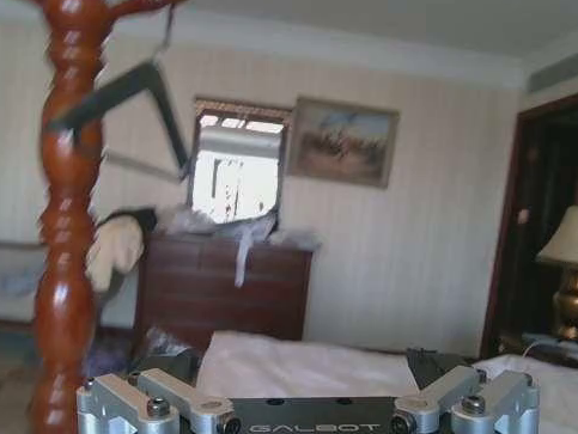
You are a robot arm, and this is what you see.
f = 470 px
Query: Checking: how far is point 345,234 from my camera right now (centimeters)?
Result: 379
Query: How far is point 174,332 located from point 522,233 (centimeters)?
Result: 277
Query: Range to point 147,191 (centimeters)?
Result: 362
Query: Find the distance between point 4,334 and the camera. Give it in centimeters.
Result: 329
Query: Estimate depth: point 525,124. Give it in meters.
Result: 3.76
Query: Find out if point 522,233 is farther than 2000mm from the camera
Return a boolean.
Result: True
